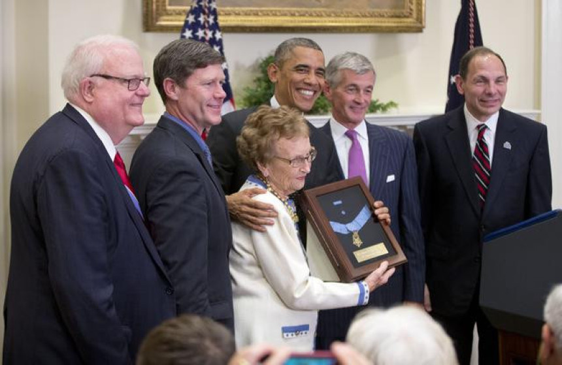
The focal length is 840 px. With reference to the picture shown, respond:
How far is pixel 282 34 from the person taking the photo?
602 centimetres

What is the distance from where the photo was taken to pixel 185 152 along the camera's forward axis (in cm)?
295

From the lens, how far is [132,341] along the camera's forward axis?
276 centimetres

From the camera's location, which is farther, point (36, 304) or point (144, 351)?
point (36, 304)

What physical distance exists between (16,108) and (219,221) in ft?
9.37

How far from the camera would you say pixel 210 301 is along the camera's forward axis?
2.94m

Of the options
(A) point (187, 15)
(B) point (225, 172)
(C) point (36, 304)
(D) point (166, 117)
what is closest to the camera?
(C) point (36, 304)

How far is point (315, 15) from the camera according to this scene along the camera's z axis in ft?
19.8

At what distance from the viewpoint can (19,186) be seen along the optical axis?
8.61 ft

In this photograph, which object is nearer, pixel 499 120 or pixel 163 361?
pixel 163 361

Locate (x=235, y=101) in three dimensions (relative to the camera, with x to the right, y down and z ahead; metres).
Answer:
(-0.32, -0.57, 5.88)

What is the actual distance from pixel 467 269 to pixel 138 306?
6.59 feet

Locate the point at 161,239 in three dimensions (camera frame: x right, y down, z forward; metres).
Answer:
(-0.40, 0.19, 2.83)

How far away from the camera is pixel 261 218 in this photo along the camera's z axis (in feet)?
10.1

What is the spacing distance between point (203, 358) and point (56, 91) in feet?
13.5

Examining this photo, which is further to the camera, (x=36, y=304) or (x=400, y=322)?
(x=36, y=304)

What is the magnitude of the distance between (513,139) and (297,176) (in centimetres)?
151

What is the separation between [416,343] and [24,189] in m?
1.43

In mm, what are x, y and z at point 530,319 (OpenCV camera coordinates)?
(976, 536, 3275)

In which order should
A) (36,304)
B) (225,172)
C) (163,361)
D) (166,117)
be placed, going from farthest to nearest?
(225,172), (166,117), (36,304), (163,361)

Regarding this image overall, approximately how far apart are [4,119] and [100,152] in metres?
2.74

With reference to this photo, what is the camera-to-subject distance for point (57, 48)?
5441 mm

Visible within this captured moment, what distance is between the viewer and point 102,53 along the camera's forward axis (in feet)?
9.17
